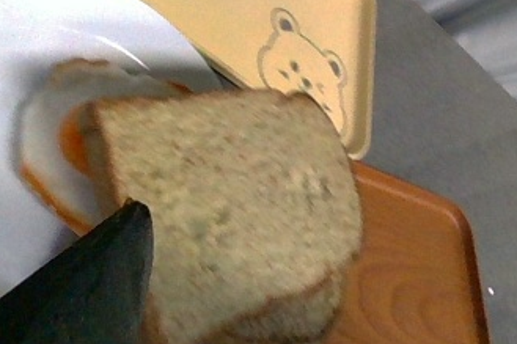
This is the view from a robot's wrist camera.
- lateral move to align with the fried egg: Left 5.5 inches
